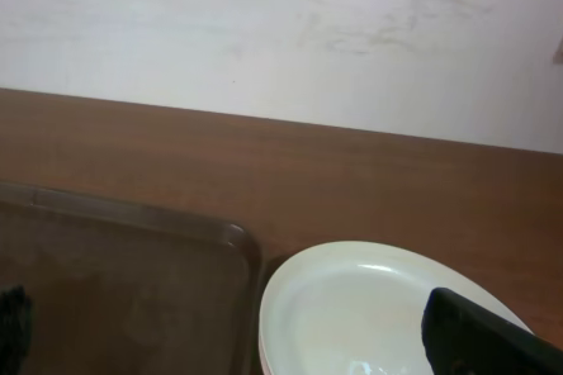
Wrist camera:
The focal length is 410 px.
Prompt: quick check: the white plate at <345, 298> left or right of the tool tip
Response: right

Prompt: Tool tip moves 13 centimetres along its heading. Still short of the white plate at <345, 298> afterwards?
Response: yep

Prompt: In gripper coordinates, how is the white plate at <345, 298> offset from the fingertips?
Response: right: 9.2 centimetres, down: 16.1 centimetres and forward: 17.2 centimetres

